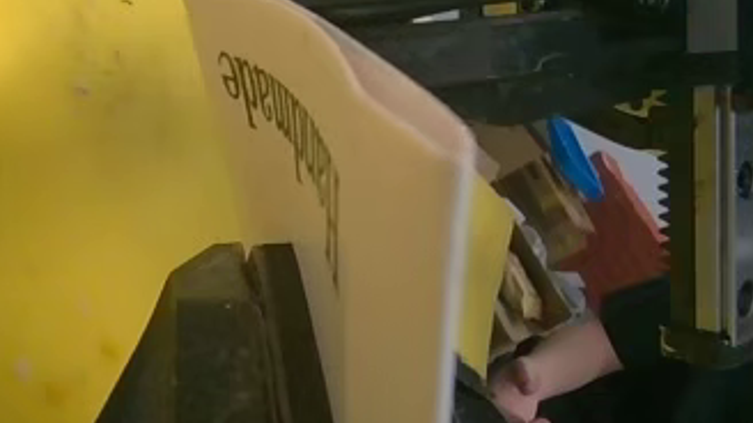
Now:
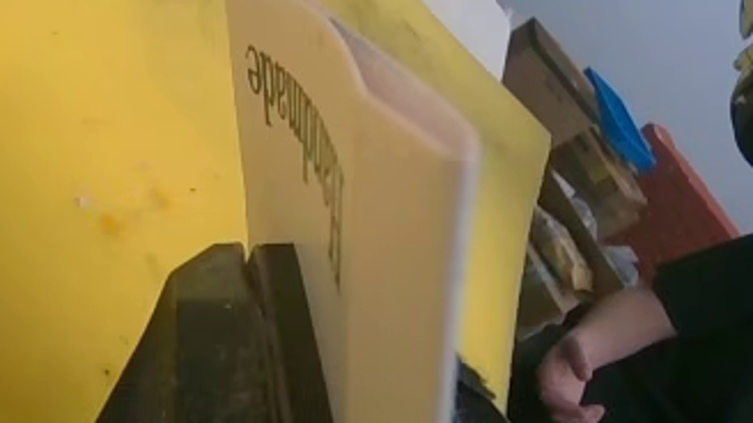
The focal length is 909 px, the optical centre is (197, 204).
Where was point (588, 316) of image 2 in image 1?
[537, 347]
